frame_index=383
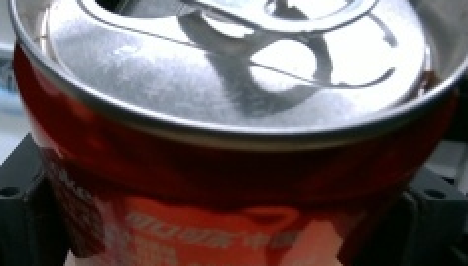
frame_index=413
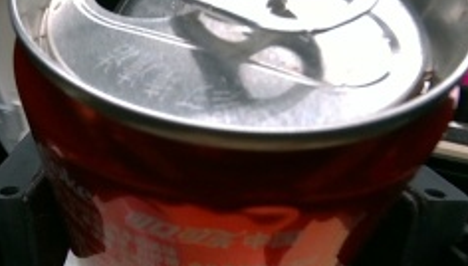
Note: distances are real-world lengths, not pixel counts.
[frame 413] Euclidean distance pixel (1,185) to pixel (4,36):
0.231m
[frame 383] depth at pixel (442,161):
1.826m
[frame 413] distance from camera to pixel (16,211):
0.068m
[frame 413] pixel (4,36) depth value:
0.261m
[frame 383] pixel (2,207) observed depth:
0.067m
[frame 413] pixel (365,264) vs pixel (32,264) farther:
Pixel (365,264)
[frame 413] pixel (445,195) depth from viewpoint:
0.080m
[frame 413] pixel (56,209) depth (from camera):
0.078m
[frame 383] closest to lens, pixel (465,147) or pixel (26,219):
Pixel (26,219)
